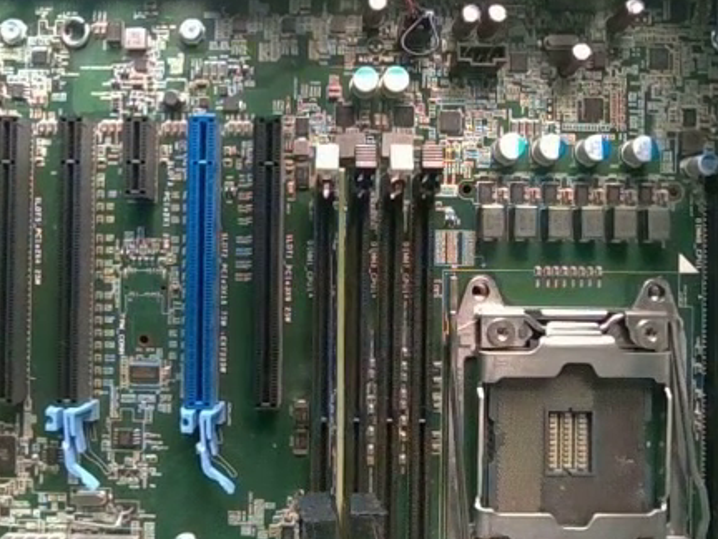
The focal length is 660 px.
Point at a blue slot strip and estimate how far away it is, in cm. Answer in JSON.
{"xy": [203, 411], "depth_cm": 19.9}
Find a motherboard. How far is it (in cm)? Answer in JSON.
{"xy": [230, 258], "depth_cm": 21.1}
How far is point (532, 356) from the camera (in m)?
0.201
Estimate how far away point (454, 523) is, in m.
0.206
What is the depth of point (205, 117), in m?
0.202
